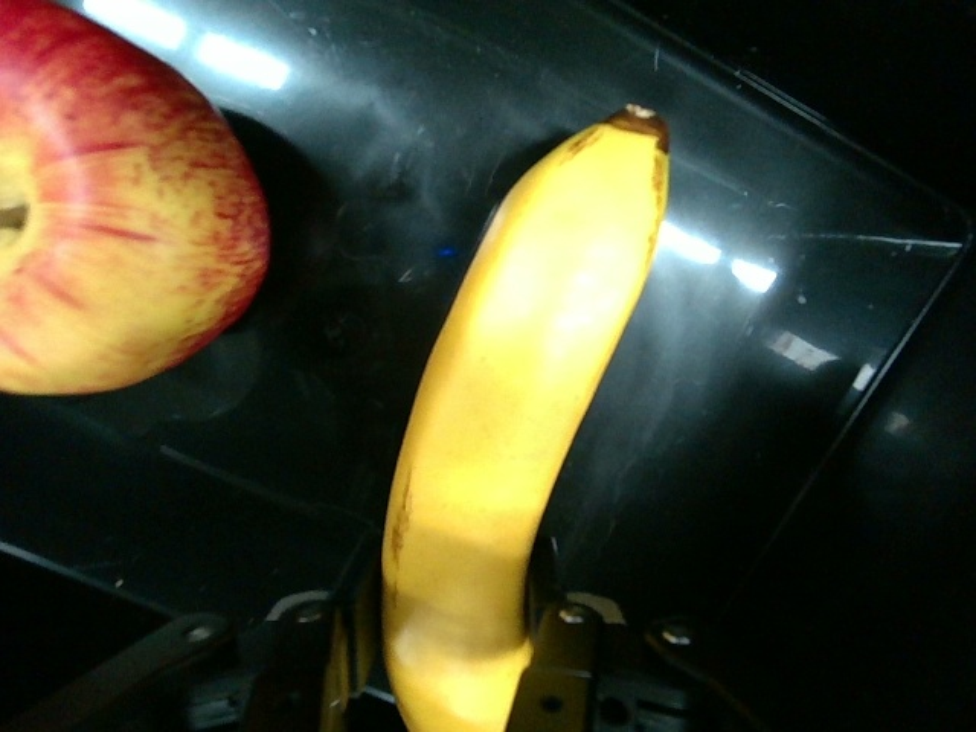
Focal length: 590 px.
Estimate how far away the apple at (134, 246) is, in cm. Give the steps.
Real size ≈ 6.2 cm
Opposite edges: (134, 46), (134, 382)
Size in pixels = 382 - 46 = 336 px
Distance from the camera = focal length × real size / size in pixels = 590 × 6.2 / 336 = 10.9 cm
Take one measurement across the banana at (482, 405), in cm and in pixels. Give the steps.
Real size ≈ 3.6 cm
Opposite edges: (420, 386), (573, 433)
Size in pixels = √((573 - 420)² + (433 - 386)²) = 160 px
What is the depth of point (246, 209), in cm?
12.2
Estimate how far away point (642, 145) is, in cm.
11.9
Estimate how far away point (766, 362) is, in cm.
17.4
